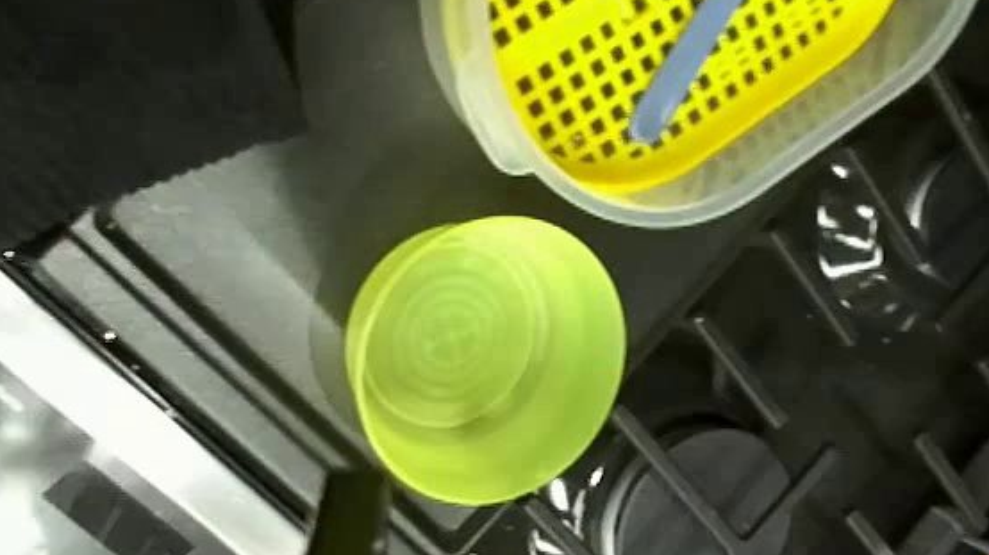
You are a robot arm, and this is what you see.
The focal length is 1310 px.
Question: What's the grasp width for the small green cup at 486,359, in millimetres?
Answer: ~120 millimetres.

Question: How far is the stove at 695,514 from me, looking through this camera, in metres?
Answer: ~0.691 metres.

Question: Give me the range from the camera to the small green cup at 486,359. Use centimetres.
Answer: ~56.7 centimetres.

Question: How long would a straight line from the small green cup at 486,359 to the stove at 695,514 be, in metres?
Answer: ~0.183 metres.

